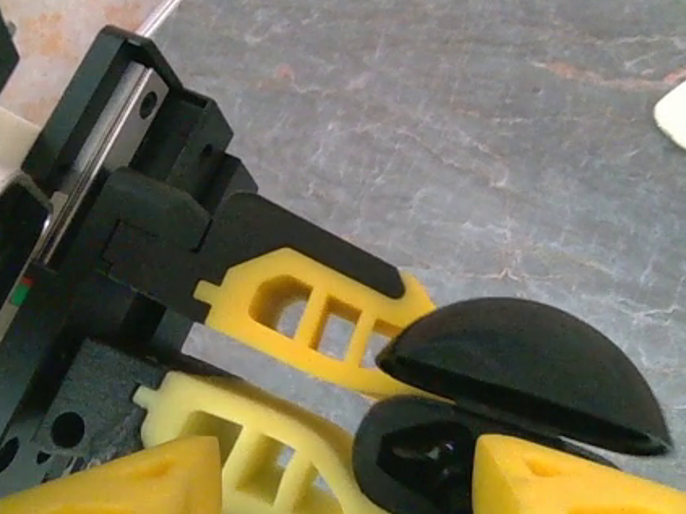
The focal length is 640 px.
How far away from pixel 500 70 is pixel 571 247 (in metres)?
0.155

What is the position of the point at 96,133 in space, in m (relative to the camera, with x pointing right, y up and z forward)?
(-0.050, 0.025, 0.127)

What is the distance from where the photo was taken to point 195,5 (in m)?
0.636

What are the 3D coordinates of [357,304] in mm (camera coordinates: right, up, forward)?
(3, -9, 117)

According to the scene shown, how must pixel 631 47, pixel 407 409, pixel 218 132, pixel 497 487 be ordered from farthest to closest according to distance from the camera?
pixel 631 47
pixel 218 132
pixel 407 409
pixel 497 487

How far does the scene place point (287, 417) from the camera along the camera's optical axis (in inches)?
4.38

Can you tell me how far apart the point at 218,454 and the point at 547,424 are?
0.050 m

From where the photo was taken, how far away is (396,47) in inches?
20.88

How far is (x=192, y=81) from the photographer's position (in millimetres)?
605

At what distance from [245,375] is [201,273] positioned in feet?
1.276

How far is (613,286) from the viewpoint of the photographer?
0.412 metres

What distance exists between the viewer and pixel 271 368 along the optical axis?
19.01 inches

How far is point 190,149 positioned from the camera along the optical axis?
0.150 m

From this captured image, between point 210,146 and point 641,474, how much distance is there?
0.340m

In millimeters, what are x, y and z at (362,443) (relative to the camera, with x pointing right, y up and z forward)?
(3, -30, 104)

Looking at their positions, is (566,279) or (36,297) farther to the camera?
(566,279)

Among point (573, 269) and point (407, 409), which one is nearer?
point (407, 409)

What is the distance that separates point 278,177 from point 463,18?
0.203 meters

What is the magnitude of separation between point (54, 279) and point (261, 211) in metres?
0.039

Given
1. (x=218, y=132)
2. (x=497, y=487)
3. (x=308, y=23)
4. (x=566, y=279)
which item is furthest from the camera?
(x=308, y=23)

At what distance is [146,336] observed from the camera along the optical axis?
5.39 inches

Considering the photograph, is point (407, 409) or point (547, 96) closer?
point (407, 409)

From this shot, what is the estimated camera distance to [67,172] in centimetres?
12.3
